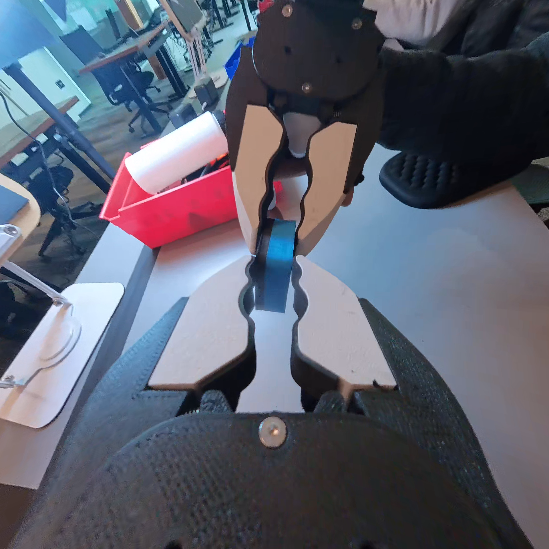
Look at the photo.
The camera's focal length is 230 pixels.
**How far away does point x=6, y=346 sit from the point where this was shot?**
1537mm.

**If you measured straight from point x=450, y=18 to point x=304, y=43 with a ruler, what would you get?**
874mm.

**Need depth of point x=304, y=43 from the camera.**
134mm.

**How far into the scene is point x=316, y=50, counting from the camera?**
134mm.

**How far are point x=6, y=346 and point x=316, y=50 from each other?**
2370mm.

